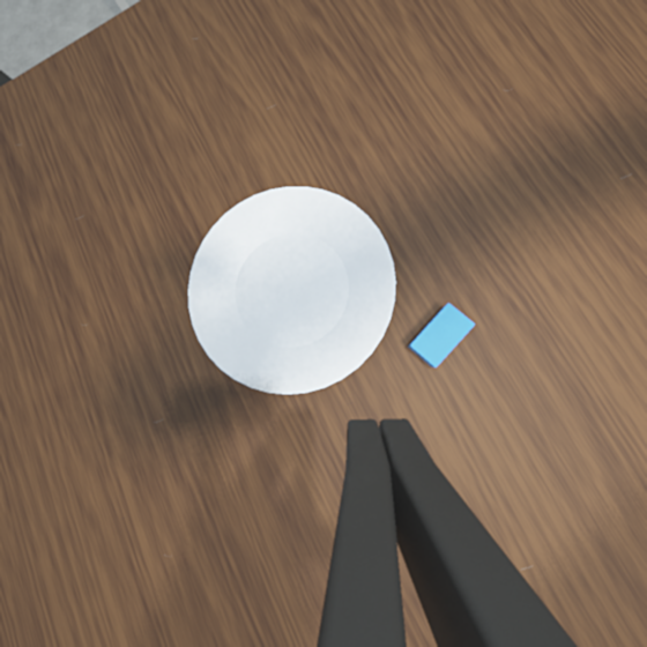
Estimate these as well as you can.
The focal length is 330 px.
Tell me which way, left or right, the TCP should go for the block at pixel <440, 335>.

Right.

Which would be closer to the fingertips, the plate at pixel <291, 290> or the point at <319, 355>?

The point at <319, 355>.

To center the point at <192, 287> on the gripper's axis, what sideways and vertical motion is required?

Left by 15.2 centimetres, up by 1.2 centimetres.

